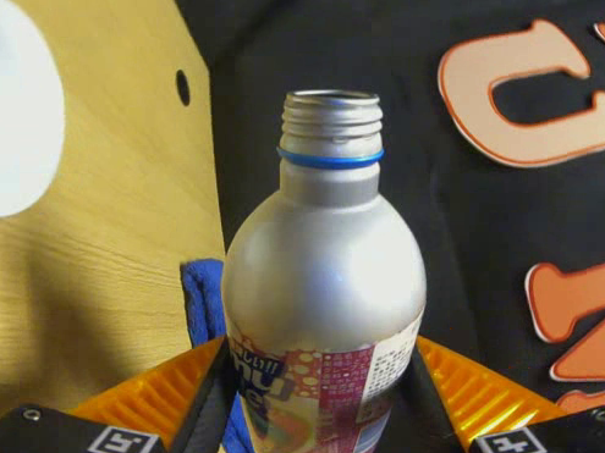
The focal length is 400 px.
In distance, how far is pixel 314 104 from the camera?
0.309 feet

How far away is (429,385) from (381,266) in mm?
53

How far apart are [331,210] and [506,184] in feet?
1.679

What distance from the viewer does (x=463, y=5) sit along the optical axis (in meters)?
0.643

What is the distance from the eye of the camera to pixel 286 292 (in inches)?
3.98

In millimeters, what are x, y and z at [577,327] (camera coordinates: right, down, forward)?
(380, 179, 437)

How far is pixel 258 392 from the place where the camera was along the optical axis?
4.81 inches

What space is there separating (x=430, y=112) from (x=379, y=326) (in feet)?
1.840

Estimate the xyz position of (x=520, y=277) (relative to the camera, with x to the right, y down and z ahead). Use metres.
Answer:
(0.298, 0.091, 0.482)

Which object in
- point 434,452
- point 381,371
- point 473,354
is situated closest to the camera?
point 434,452

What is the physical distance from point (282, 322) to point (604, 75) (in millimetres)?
830

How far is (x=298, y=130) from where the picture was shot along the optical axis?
9.7 centimetres

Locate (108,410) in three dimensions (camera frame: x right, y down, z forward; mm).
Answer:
(-57, 65, 95)

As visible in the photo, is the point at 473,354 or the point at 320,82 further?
the point at 320,82

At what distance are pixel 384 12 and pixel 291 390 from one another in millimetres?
779

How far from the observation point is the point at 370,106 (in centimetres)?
9.7

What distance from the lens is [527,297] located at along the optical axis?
470mm

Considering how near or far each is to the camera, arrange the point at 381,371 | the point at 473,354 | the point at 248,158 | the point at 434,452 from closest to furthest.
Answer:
the point at 434,452
the point at 381,371
the point at 473,354
the point at 248,158

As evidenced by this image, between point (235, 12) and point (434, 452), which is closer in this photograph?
point (434, 452)

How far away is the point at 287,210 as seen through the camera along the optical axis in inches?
4.17

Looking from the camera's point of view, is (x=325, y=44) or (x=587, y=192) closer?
(x=587, y=192)

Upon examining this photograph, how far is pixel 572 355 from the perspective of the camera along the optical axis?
0.428 metres

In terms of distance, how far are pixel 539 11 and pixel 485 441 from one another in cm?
93.9
